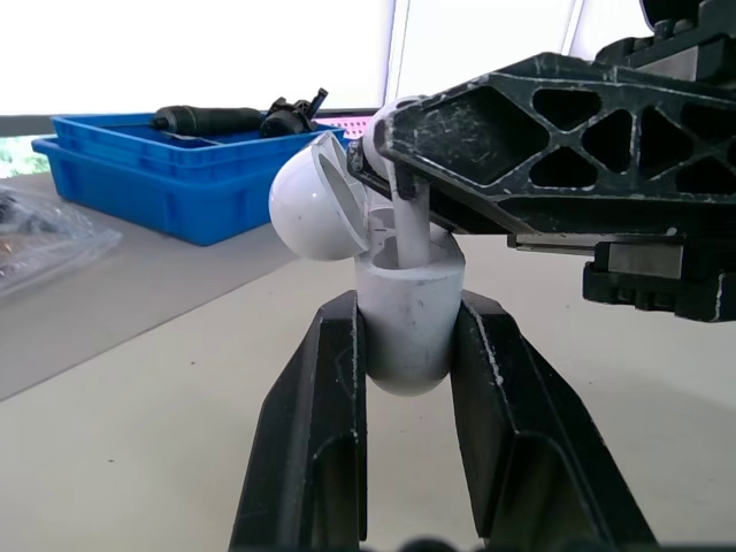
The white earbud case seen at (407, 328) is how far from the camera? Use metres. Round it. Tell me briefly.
The white earbud case seen at (407, 328) sits about 0.08 m away.
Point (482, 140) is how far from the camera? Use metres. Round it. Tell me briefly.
Point (482, 140) sits about 0.06 m away.
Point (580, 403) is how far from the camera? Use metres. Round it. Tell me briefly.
Point (580, 403) sits about 0.06 m away.
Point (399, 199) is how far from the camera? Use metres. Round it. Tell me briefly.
Point (399, 199) sits about 0.07 m away.
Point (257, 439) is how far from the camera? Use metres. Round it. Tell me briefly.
Point (257, 439) sits about 0.06 m away.
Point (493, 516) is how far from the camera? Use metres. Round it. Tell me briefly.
Point (493, 516) sits about 0.07 m away.
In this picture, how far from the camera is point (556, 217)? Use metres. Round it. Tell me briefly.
Somewhere near 0.07 m.
